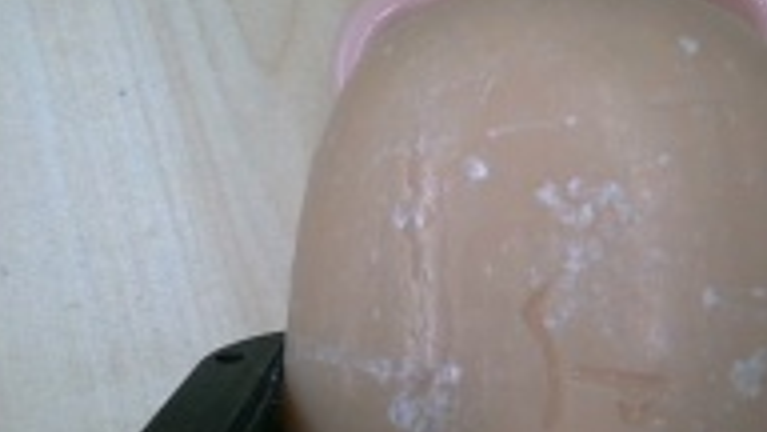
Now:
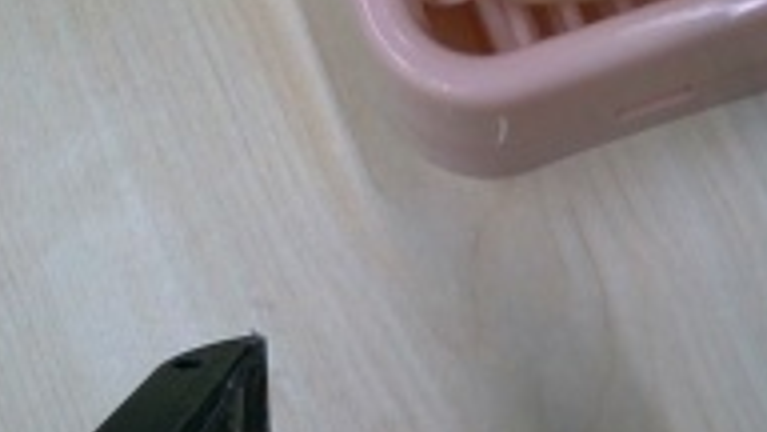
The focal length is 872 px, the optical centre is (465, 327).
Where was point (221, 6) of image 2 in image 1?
hidden
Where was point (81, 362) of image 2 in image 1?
out of view
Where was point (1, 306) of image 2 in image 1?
out of view
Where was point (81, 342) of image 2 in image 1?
out of view
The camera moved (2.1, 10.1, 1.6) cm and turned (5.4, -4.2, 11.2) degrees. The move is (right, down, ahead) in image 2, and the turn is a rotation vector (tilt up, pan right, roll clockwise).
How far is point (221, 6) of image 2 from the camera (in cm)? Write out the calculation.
In image 1: hidden, so can't triangulate
Depth ≈ 16.9 cm
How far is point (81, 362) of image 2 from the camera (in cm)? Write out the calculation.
In image 1: out of view, so can't triangulate
Depth ≈ 16.4 cm
